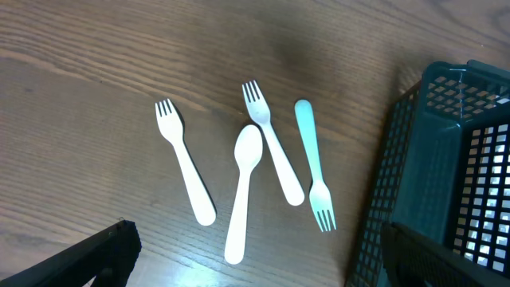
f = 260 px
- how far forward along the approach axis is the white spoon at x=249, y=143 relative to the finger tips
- 8.2in
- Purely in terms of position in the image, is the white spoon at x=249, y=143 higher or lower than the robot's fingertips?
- higher
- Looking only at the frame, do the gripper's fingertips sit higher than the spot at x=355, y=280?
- yes
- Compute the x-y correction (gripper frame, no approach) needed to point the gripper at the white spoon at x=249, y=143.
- 0.3in to the left and 2.6in down
